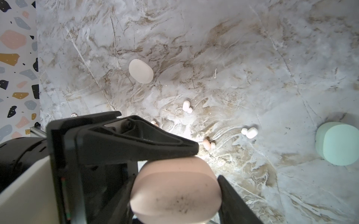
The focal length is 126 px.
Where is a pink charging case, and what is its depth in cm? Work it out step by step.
Pixel: (175, 196)
Edges: (131, 190), (220, 190)
Apparent span = 220 − 131 = 89 px
Actual span ≈ 5.7 cm
Distance from the camera = focal length × actual span ÷ apparent span = 126 × 5.7 ÷ 89 = 8.1 cm
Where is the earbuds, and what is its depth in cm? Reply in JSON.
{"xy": [249, 132], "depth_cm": 23.3}
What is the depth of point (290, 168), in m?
0.229
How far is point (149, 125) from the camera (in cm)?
12.7
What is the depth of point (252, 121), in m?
0.241
